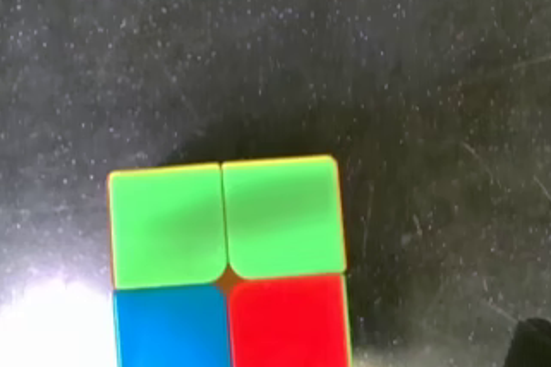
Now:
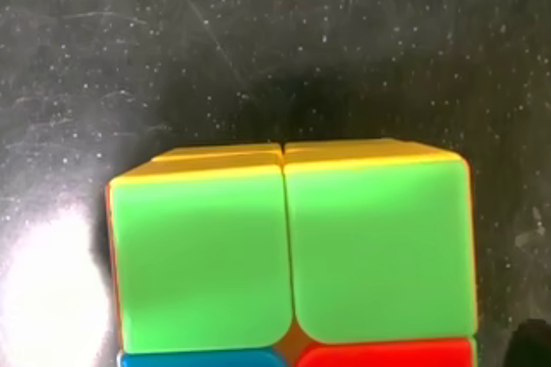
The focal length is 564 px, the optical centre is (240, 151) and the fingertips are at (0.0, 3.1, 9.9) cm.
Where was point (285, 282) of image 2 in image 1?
[222, 239]
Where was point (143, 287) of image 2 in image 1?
[129, 242]
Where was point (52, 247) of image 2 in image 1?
[52, 249]
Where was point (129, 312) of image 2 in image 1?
[119, 262]
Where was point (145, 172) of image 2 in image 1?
[132, 170]
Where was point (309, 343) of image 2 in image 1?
[238, 279]
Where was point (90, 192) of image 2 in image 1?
[83, 206]
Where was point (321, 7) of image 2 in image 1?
[258, 70]
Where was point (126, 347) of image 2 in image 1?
[117, 285]
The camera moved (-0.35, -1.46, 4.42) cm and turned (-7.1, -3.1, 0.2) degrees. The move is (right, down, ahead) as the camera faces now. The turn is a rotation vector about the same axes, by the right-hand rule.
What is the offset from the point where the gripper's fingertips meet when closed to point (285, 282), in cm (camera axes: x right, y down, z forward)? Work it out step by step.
Same point in image 1: (222, 239)
Lens distortion: small
Without the rotation = (222, 239) rotated by (7.1, 3.1, -0.2) degrees = (253, 168)
Disparity in y = 168 - 282 = -114 px
Pixels from centre = 168 - 151 = 17 px
Depth = (focal length * move down - pixels from centre * move ahead) / disparity = (564 * (-1.46) - 17 * 4.42) / (-114) = (-823.44 - 75.14) / (-114) = -898.58 / (-114) = 7.9 cm
Right of the camera = (x - centre x) * depth / focal length = (285 - 240) * 7.9 / 564 = 0.6 cm
Down from the camera = (y - centre y) * depth / focal length = (282 - 151) * 7.9 / 564 = 1.8 cm
Offset = (right, down, depth) - fingertips = (0.6, 1.8, 7.9) - (0.0, 3.1, 9.9) = (0.6, -1.3, -2.0) cm
If I closed now, would that point be between the fingertips? no
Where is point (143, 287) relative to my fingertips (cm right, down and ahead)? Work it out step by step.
Same point in image 1: (129, 242)
Lens distortion: small
Without the rotation = (129, 242) rotated by (7.1, 3.1, -0.2) degrees = (162, 171)
Disparity in y = 171 - 287 = -116 px
Pixels from centre = 171 - 151 = 20 px
Depth = (focal length * move down - pixels from centre * move ahead) / disparity = (564 * (-1.46) - 20 * 4.42) / (-116) = (-823.44 - 88.4) / (-116) = -911.84 / (-116) = 7.9 cm
Right of the camera = (x - centre x) * depth / focal length = (143 - 240) * 7.9 / 564 = -1.4 cm
Down from the camera = (y - centre y) * depth / focal length = (287 - 151) * 7.9 / 564 = 1.9 cm
Offset = (right, down, depth) - fingertips = (-1.4, 1.9, 7.9) - (0.0, 3.1, 9.9) = (-1.4, -1.2, -2.0) cm
If I closed now, would that point be between the fingertips? no
